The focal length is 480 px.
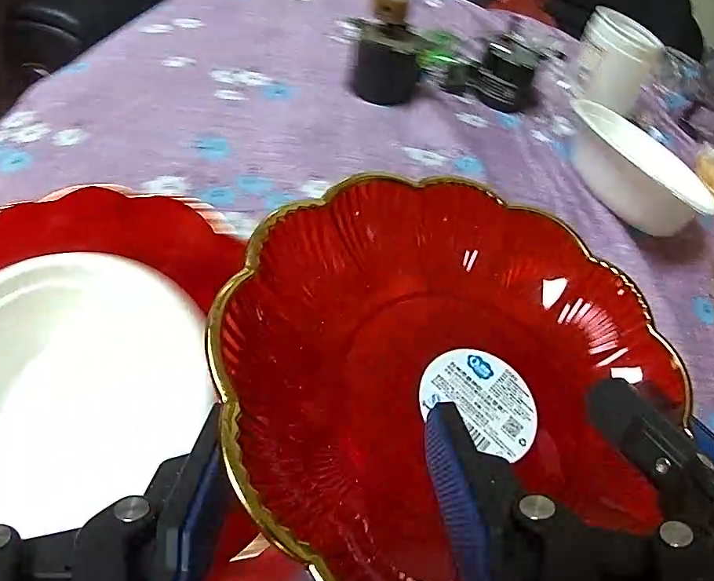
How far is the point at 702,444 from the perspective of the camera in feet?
0.42

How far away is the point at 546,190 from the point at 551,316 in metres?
0.19

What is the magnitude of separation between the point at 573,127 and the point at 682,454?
37.0cm

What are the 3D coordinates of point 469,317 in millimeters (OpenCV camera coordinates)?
(41, 10, 173)

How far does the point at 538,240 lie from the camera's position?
181mm

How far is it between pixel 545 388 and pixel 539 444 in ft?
0.08

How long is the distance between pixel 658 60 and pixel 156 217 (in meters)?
0.50

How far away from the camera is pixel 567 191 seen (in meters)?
0.34

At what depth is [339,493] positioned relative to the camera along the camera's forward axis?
0.12 metres

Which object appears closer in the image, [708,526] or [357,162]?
[708,526]

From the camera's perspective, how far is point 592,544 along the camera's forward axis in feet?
0.21

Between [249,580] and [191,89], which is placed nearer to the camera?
[249,580]

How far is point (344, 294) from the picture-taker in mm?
156

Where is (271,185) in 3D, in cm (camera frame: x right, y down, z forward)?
(-5.2, -6.5, 29.0)

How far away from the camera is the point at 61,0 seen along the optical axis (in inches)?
35.73

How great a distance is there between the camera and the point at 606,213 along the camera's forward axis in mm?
321

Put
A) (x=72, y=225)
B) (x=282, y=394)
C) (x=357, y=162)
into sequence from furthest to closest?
(x=357, y=162) > (x=72, y=225) > (x=282, y=394)

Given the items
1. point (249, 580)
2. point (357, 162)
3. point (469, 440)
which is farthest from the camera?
point (357, 162)

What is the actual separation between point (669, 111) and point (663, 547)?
2.148 feet

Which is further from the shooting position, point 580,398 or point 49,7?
point 49,7

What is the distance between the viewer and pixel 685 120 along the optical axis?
1.696ft

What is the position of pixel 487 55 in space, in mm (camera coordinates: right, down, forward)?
(119, -210, 386)

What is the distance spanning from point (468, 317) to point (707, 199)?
11.63 inches
